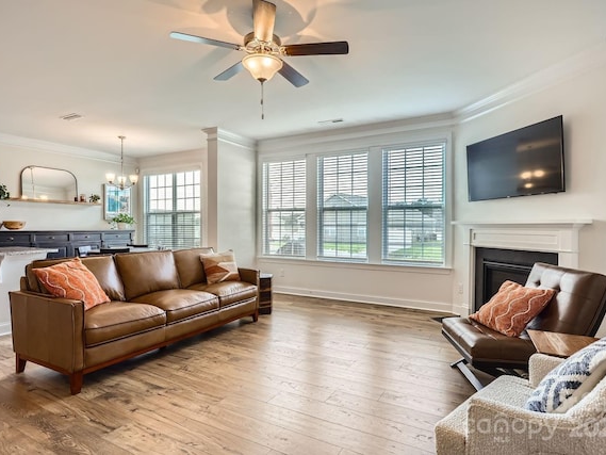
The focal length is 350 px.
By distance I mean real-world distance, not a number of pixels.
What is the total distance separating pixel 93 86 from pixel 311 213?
3410mm

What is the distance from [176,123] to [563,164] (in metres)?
4.87

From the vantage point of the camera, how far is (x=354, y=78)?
358cm

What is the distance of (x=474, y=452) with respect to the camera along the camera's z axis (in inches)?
47.7

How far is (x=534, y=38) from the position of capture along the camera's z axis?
2.77 m

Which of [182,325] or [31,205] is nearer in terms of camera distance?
[182,325]

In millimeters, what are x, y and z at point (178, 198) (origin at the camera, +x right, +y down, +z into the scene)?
(-2607, -603, 7359)

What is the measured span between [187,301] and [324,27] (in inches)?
107

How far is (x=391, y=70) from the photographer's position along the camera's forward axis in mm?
3395

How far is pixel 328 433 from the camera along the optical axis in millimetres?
2040

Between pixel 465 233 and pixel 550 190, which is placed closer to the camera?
pixel 550 190

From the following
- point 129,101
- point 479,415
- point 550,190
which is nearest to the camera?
point 479,415

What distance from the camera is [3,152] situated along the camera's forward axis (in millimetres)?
5892

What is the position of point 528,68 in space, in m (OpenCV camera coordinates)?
(2.18, -1.53, 3.31)

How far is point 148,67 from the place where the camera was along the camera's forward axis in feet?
11.0

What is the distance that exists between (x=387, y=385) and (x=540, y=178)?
2525 millimetres

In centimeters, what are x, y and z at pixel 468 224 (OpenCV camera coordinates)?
(204, -4, 425)

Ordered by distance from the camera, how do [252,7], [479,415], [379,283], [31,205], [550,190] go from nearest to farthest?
[479,415]
[252,7]
[550,190]
[379,283]
[31,205]

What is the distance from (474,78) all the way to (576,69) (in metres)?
0.85

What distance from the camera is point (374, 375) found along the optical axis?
280 centimetres

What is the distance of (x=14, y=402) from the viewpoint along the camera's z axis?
2414 millimetres

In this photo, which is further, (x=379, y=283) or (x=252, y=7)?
(x=379, y=283)

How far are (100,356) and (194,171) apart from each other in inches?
199
